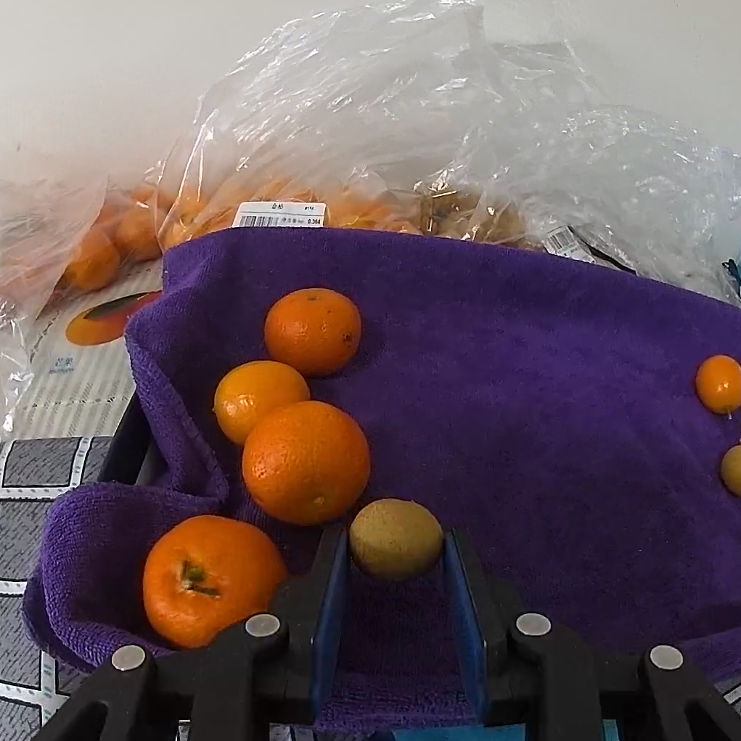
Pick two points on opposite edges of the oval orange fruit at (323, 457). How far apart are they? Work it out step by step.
Real size: about 3.8 cm
Edge pixels: (245, 484), (367, 443)
Size in pixels = sqrt((367 - 245)^2 + (484 - 443)^2) = 129 px
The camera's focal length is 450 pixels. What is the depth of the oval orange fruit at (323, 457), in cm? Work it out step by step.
Depth = focal length * real size / size in pixels = 450 * 3.8 / 129 = 13.3 cm
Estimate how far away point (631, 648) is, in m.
0.12
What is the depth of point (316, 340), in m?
0.17
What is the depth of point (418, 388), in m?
0.19
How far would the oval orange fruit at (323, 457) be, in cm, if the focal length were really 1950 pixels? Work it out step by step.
Depth = focal length * real size / size in pixels = 1950 * 3.8 / 129 = 57.4 cm
